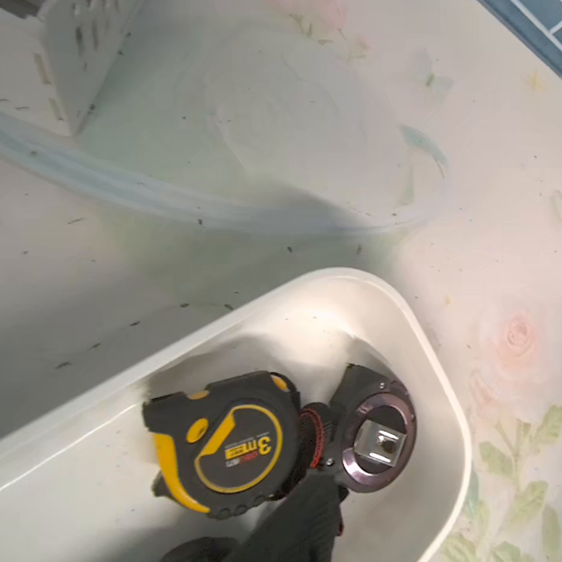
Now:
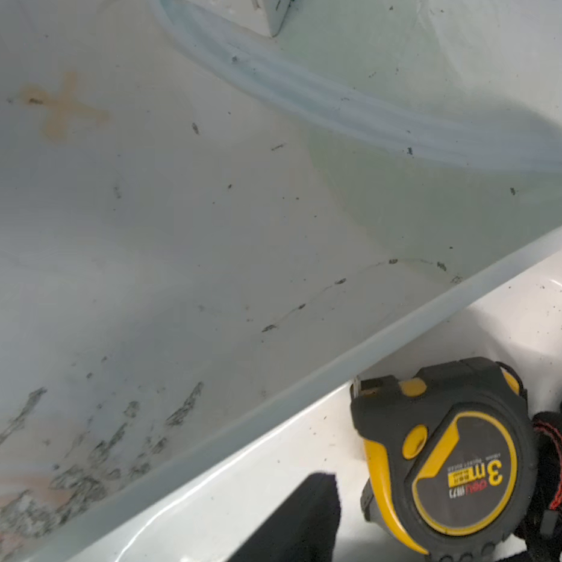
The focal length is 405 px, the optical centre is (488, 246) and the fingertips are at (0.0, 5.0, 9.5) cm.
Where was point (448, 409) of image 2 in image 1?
[226, 405]
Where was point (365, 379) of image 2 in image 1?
[158, 396]
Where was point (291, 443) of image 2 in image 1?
[84, 457]
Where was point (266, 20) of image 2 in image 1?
[67, 125]
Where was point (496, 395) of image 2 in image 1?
[265, 391]
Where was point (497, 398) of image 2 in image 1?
[266, 393]
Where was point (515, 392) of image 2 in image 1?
[281, 389]
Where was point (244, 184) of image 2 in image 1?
[41, 250]
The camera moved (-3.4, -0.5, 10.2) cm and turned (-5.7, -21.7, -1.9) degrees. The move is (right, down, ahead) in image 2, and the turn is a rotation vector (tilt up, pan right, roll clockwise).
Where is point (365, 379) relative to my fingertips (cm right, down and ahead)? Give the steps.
Same point in image 1: (158, 396)
Lens distortion: small, but non-square pixels can throw off triangulation
Estimated depth ≈ 15.8 cm
Right of the camera ≈ -4.7 cm
Down from the camera ≈ 4.8 cm
From the fingertips = (right, down, depth) − fingertips = (-4.7, 4.8, 15.8) − (0.0, 5.0, 9.5) = (-4.7, -0.2, 6.3) cm
If I closed now, would that point be between the fingertips? no
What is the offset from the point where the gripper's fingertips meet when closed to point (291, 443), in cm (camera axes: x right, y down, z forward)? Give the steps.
Same point in image 1: (84, 457)
Lens distortion: small
Without the rotation = (84, 457) rotated by (5.7, 21.7, 1.9) degrees = (318, 359)
Parallax in y = 359 − 443 = -84 px
Pixels from centre = 359 − 246 = 113 px
Depth = (focal length × move down − pixels from centre × move ahead) / parallax = (405 × (-0.5) − 113 × 10.2) / (-84) = (-202.5 − 1152.6) / (-84) = -1355.1 / (-84) = 16.1 cm
Right of the camera ≈ -7.8 cm
Down from the camera ≈ 7.3 cm
From the fingertips = (right, down, depth) − fingertips = (-7.8, 7.3, 16.1) − (0.0, 5.0, 9.5) = (-7.8, 2.3, 6.6) cm
If I closed now, would that point be between the fingertips? no
